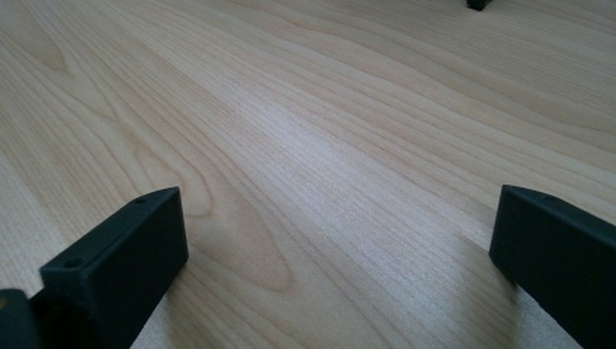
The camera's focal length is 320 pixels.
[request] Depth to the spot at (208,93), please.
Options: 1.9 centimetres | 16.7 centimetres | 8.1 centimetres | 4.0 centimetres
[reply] 16.7 centimetres
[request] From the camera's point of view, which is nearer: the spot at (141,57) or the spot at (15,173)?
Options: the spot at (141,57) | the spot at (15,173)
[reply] the spot at (15,173)
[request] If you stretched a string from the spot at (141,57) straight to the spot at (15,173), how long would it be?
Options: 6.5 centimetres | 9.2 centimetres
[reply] 9.2 centimetres
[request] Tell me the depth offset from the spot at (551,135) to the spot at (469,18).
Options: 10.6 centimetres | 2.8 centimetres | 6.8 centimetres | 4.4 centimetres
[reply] 6.8 centimetres
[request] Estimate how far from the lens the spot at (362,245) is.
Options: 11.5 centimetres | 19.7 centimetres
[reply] 11.5 centimetres
